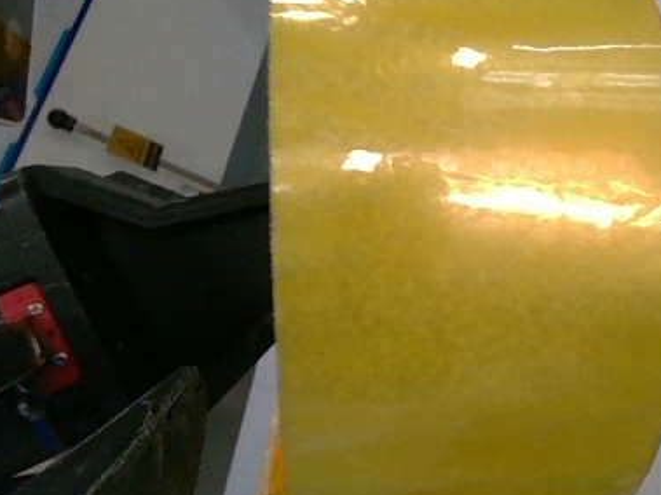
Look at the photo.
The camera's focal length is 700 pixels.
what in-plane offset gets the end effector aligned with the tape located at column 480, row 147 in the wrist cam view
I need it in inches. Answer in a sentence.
The planar move that aligns the end effector with the tape located at column 480, row 147 is 0.1 in to the left and 1.5 in up.

